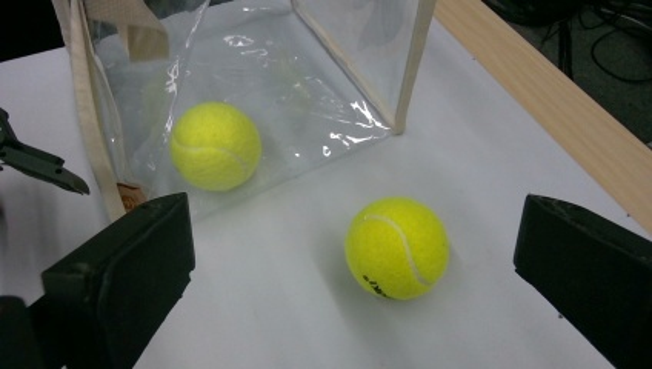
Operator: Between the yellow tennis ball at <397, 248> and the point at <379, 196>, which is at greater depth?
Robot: point at <379, 196>
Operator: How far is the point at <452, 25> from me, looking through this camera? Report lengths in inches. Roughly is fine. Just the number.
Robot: 16
